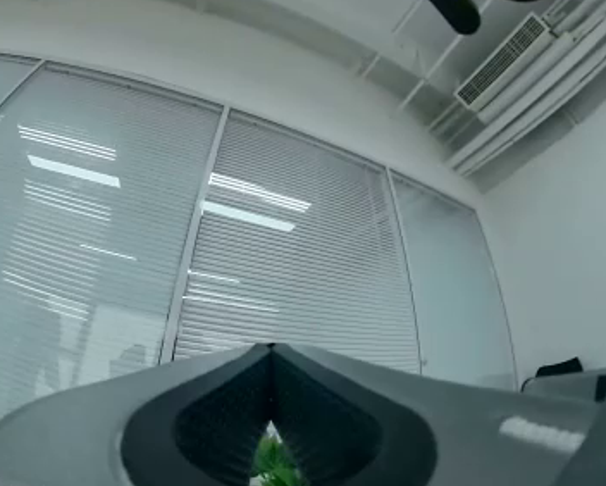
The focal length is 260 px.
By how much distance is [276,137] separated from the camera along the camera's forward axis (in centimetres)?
136.7

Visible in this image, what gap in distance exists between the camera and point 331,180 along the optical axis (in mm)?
1421

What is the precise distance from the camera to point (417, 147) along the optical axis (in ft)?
6.880

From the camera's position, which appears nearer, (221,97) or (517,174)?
(221,97)

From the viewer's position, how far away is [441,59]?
5.247 feet

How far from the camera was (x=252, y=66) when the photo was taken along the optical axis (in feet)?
5.107

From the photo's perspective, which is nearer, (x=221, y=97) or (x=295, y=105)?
(x=221, y=97)

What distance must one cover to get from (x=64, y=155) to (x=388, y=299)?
1.582 meters

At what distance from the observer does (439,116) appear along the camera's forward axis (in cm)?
230.8

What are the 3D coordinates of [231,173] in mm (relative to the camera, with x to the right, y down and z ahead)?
(-325, -318, 1126)

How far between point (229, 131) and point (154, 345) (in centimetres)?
104.1

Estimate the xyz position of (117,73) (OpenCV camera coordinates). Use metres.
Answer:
(-0.978, -0.898, 1.013)

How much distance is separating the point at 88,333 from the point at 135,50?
5.224ft

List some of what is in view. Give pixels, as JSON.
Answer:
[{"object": "plant", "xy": [281, 481]}]

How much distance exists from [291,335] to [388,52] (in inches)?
89.83

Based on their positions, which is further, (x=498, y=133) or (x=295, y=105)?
(x=498, y=133)

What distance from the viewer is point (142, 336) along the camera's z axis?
0.708m

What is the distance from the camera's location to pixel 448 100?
2.347m
